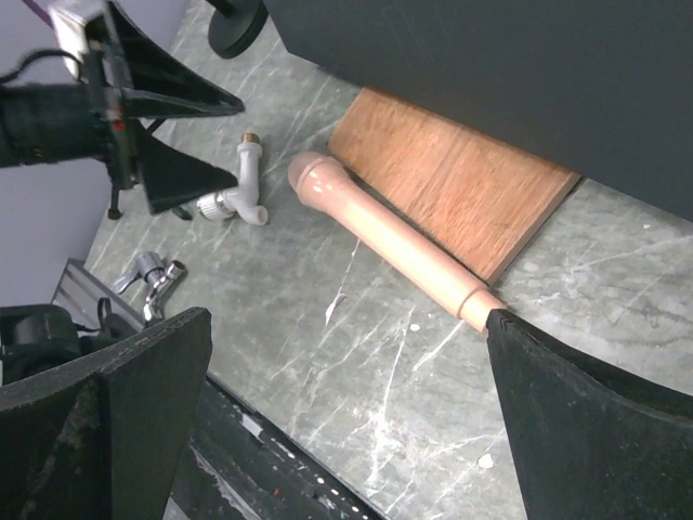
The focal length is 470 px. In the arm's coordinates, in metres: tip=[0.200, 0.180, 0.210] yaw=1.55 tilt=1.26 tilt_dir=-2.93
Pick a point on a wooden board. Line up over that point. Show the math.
Wooden board: pixel (475, 192)
Spot straight below the gripper: (540, 365)
Offset right in the image ≈ -0.029 m
Offset up in the image ≈ 0.125 m
Image right, in the arm's axes = (cos(yaw), sin(yaw)) = (cos(1.55), sin(1.55)) = (0.021, 1.000)
Image up, in the arm's axes = (-sin(yaw), cos(yaw)) = (-1.000, 0.021)
Move = offset right × image right + offset up × image up = -0.029 × (0.021, 1.000) + 0.125 × (-1.000, 0.021) = (-0.126, -0.026) m
Goal = tip + move = (0.200, 0.180) + (-0.126, -0.026) = (0.074, 0.154) m
Distance to move = √((-0.126)² + (-0.026)²) = 0.129 m
Lined up before the move (within 0.02 m)? 0.129 ≥ 0.02, so no
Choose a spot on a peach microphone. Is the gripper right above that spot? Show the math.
Peach microphone: pixel (326, 189)
Spot straight below the gripper: (540, 365)
Offset right in the image ≈ -0.149 m
Offset up in the image ≈ 0.151 m
Image right, in the arm's axes = (cos(yaw), sin(yaw)) = (cos(1.55), sin(1.55)) = (0.021, 1.000)
Image up, in the arm's axes = (-sin(yaw), cos(yaw)) = (-1.000, 0.021)
Move = offset right × image right + offset up × image up = -0.149 × (0.021, 1.000) + 0.151 × (-1.000, 0.021) = (-0.154, -0.146) m
Goal = tip + move = (0.200, 0.180) + (-0.154, -0.146) = (0.046, 0.034) m
Distance to move = √((-0.154)² + (-0.146)²) = 0.212 m
Lined up (within 0.02 m)? 0.212 ≥ 0.02, so no
